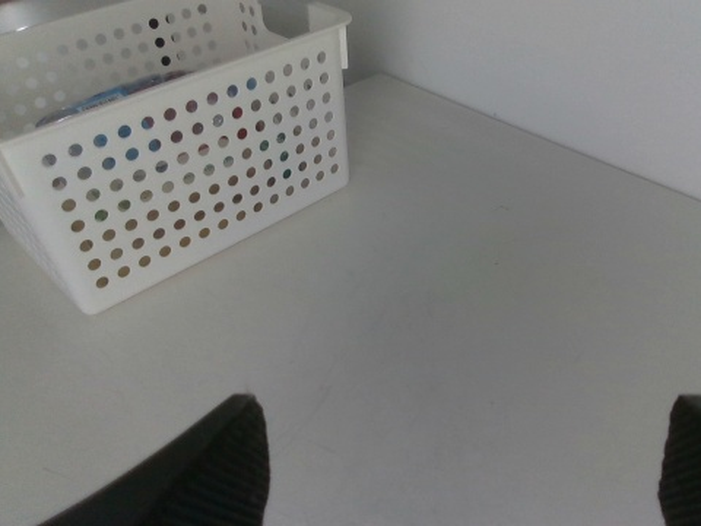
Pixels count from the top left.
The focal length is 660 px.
lateral correction for the dustbin at <184, 161>:
left
camera-to-dustbin at <184, 161> distance:
0.449 metres
